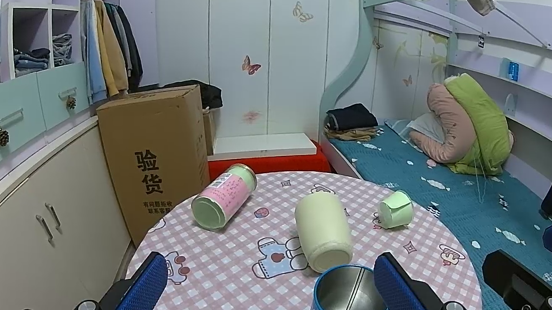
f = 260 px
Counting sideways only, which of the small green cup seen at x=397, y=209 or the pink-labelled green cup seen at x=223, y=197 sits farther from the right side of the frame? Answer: the pink-labelled green cup
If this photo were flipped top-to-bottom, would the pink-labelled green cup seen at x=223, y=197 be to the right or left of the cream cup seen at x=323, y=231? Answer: left
